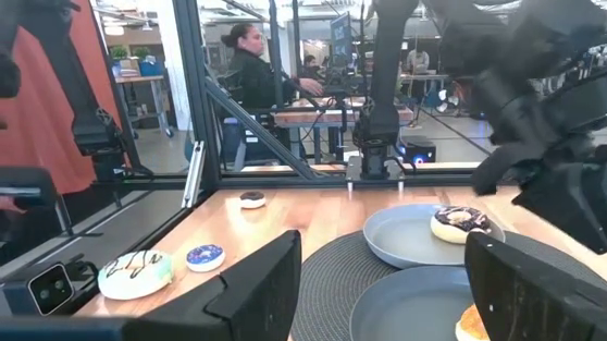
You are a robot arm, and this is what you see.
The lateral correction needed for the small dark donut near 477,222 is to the right.
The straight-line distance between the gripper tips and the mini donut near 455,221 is 422mm.
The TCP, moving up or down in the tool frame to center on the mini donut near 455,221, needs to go 156mm down.
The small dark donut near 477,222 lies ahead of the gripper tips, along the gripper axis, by 361mm.
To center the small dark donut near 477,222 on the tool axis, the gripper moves 174mm to the right and 156mm down.
